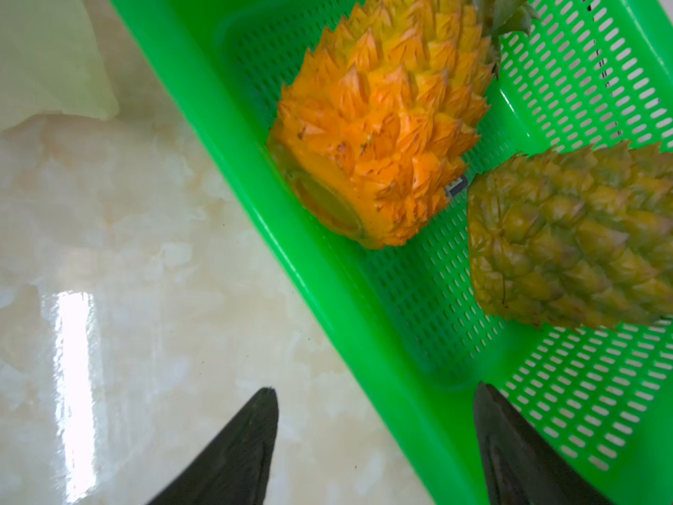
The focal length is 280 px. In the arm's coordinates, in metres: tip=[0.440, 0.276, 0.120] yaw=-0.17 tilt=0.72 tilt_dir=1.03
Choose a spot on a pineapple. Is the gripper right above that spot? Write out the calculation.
Pineapple: at (383, 106)
Where the gripper would land: (366, 392)
Offset right in the image ≈ 0.004 m
Offset up in the image ≈ 0.109 m
Image right, in the arm's axes = (cos(yaw), sin(yaw)) = (cos(-0.17), sin(-0.17)) = (0.986, -0.169)
Image up, in the arm's axes = (-sin(yaw), cos(yaw)) = (0.169, 0.986)
Move = offset right × image right + offset up × image up = 0.004 × (0.986, -0.169) + 0.109 × (0.169, 0.986) = (0.022, 0.107) m
New position = tip + move = (0.440, 0.276) + (0.022, 0.107) = (0.462, 0.383) m
Distance to move = √(0.022² + 0.107²) = 0.109 m
Lined up (within 0.02 m)? 0.109 ≥ 0.02, so no
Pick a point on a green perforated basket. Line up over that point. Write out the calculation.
Green perforated basket: at (621, 397)
Where the gripper would land: (366, 392)
Offset right in the image ≈ 0.154 m
Offset up in the image ≈ -0.017 m
Image right, in the arm's axes = (cos(yaw), sin(yaw)) = (cos(-0.17), sin(-0.17)) = (0.986, -0.169)
Image up, in the arm's axes = (-sin(yaw), cos(yaw)) = (0.169, 0.986)
Move = offset right × image right + offset up × image up = 0.154 × (0.986, -0.169) + (-0.017) × (0.169, 0.986) = (0.149, -0.043) m
New position = tip + move = (0.440, 0.276) + (0.149, -0.043) = (0.589, 0.233) m
Distance to move = √(0.149² + (-0.043)²) = 0.155 m
Lined up to begin with (within 0.02 m)? 0.155 ≥ 0.02, so no
